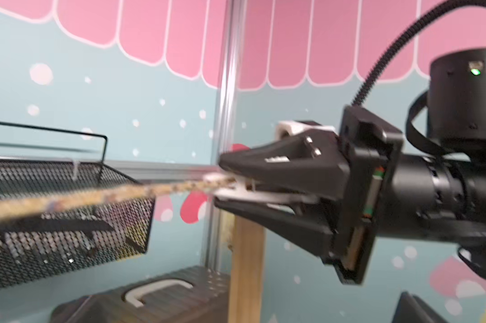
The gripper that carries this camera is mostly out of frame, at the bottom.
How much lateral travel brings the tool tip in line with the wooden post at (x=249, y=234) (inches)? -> right by 0.1 inches
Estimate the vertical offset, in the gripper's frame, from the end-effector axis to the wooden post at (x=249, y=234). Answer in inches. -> down by 3.6 inches
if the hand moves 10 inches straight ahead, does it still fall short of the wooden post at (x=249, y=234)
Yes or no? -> no
